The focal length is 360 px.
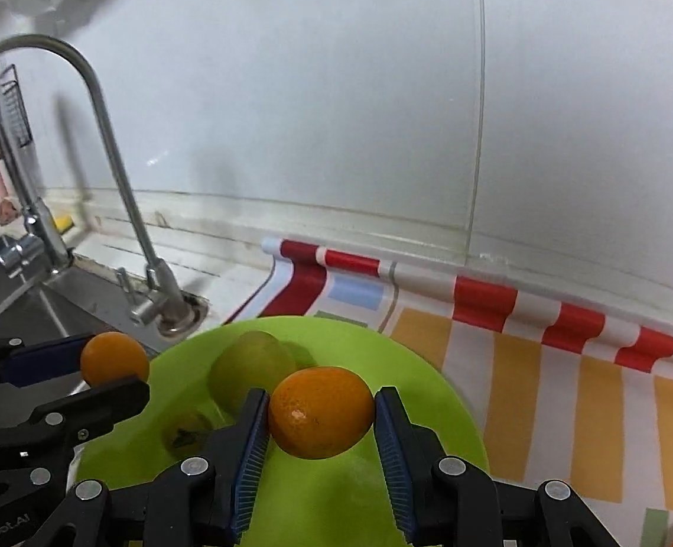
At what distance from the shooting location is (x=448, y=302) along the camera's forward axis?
25.3 centimetres

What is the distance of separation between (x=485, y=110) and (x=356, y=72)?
8.3cm

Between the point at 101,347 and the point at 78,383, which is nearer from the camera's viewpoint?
the point at 101,347

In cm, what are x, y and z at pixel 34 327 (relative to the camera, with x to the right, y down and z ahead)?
(-35.5, 5.6, 31.7)

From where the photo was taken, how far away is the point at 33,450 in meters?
0.08

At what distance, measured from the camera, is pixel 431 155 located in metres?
0.22

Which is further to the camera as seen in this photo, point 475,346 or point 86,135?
point 86,135

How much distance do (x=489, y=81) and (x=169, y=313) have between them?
0.29 m

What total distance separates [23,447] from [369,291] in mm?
245

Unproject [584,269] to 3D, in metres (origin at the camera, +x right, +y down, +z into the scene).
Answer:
(0.170, -0.006, 0.208)

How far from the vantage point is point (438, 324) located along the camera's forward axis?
0.25 metres

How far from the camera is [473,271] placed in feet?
0.77

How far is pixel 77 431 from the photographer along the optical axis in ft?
0.32

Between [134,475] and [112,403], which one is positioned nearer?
[112,403]

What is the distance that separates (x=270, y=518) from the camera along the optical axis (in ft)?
0.48

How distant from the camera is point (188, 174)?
0.33m

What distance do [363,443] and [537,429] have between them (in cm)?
10.5

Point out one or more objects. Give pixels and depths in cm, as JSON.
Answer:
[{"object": "striped mat", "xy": [583, 395], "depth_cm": 18.9}, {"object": "lime green plate", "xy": [364, 531], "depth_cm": 13.8}, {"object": "small dark-spotted fruit", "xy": [188, 431], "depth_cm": 16.2}, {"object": "green apple", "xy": [252, 366], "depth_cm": 17.4}]
